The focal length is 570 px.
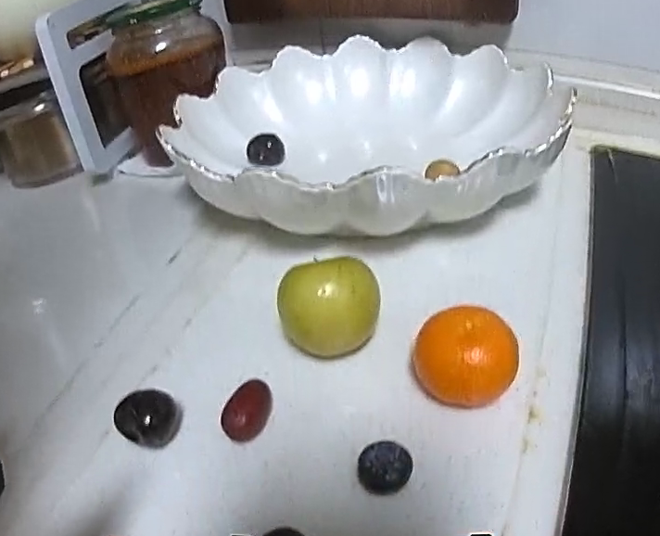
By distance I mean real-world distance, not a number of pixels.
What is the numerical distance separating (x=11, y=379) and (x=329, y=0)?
393mm

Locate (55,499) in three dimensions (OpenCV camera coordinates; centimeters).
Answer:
(-13.0, 10.0, 22.7)

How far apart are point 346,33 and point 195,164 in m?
0.278

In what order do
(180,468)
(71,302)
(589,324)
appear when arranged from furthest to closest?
(71,302)
(589,324)
(180,468)

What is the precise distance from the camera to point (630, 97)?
436mm

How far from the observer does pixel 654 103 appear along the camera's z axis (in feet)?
1.404

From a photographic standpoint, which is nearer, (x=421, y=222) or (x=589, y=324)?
(x=589, y=324)

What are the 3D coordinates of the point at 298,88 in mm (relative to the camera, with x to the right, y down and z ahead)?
(-28, -159, 488)

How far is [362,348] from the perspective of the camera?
27.7cm

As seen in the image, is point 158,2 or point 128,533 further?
point 158,2

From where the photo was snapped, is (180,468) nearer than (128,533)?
No

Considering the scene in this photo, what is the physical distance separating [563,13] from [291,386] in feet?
1.283

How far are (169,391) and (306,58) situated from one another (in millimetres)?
336

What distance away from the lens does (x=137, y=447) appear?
0.806 ft

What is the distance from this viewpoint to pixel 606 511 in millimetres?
182

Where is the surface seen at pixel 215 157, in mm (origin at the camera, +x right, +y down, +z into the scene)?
(-84, -85, 417)

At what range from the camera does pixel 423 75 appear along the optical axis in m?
0.484

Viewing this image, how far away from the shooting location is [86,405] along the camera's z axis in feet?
0.895

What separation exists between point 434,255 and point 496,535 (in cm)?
17.8

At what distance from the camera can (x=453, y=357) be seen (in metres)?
0.227

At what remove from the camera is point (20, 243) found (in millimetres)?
440

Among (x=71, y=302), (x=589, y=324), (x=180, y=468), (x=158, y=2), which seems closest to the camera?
(x=180, y=468)

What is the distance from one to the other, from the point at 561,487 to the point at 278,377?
0.456 feet
